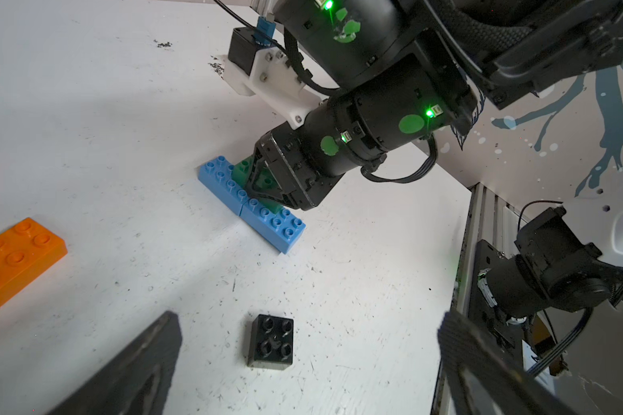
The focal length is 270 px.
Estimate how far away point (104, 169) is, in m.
0.267
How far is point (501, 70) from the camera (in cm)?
12.8
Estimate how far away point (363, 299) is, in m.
0.299
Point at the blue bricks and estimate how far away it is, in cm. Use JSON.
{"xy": [283, 228], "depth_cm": 28.8}
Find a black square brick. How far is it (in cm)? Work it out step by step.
Position in the image: (271, 342)
Opposite edges: (250, 340), (293, 344)
Size in the image = √((293 - 250)² + (344 - 340)²) = 43 px
Real size ≈ 3.4 cm
Depth = focal length · real size / size in the image = 270 · 3.4 / 43 = 21.3 cm
